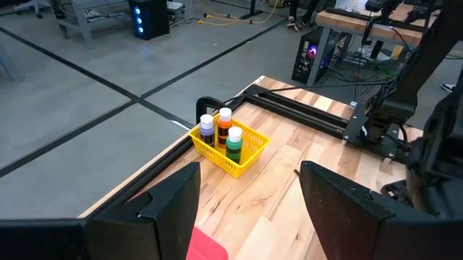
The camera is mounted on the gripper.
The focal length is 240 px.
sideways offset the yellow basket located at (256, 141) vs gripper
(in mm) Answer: 43 millimetres right
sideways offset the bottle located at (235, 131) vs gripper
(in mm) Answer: 6 millimetres left
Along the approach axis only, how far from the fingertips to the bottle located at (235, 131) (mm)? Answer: 353 millimetres
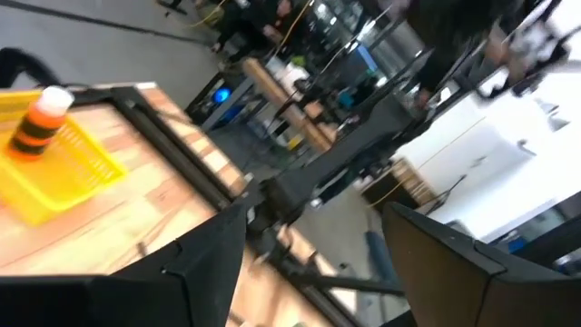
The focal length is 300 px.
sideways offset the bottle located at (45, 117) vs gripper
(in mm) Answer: 291 millimetres left
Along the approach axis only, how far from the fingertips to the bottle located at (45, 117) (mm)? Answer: 232 millimetres
